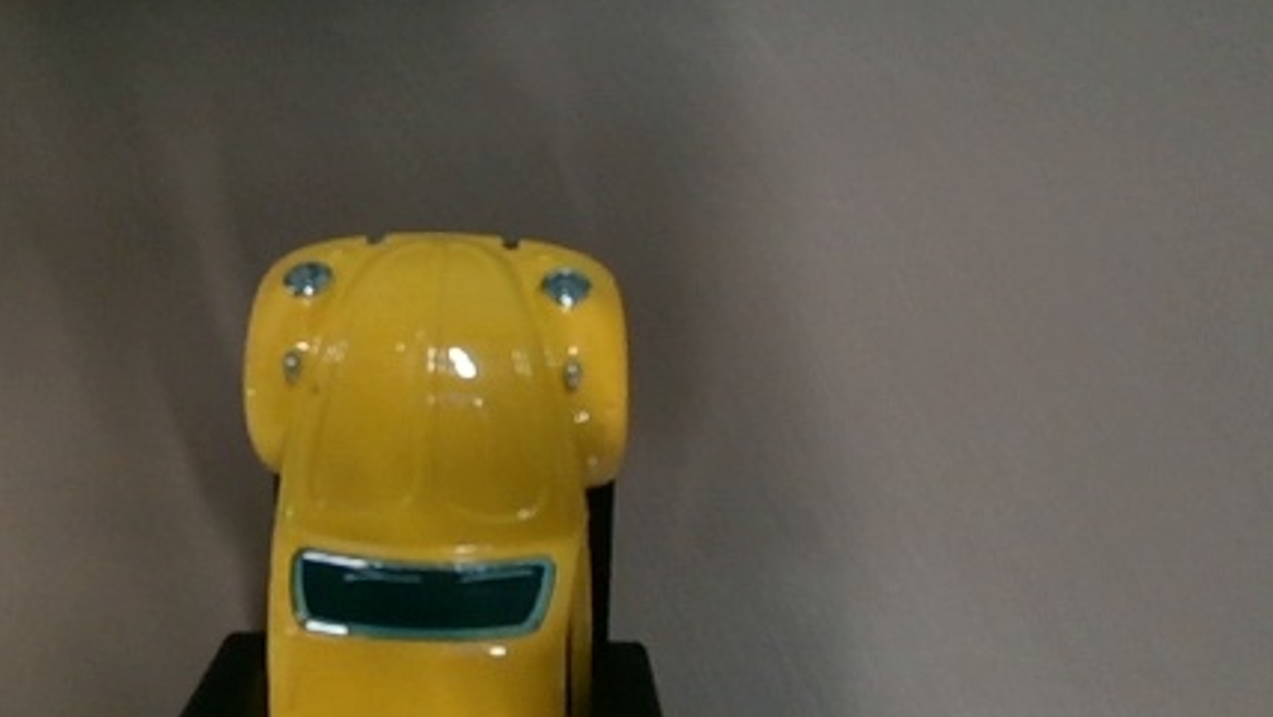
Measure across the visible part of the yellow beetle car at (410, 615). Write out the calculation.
True span ≈ 3.8 cm
Endpoints: (269, 615), (593, 615)
Span in the image = 593 - 269 = 324 px
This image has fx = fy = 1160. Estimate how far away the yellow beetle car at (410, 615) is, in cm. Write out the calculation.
Distance = focal length × true span / span in the image = 1160 × 3.8 / 324 = 13.6 cm
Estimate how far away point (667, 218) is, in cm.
16.9
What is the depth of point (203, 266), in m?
0.17
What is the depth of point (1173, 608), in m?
0.18
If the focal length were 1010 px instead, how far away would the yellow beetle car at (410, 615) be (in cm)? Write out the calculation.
Distance = focal length × true span / span in the image = 1010 × 3.8 / 324 = 11.8 cm
